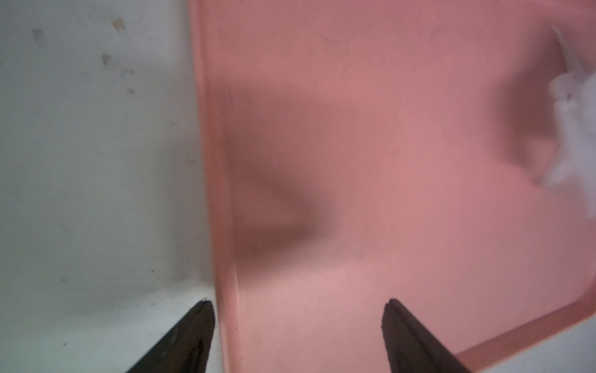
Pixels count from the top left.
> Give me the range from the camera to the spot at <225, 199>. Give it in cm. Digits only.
11.1
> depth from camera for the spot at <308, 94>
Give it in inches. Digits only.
4.4
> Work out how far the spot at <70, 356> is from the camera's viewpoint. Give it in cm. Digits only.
10.3
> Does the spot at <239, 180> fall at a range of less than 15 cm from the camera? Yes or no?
Yes
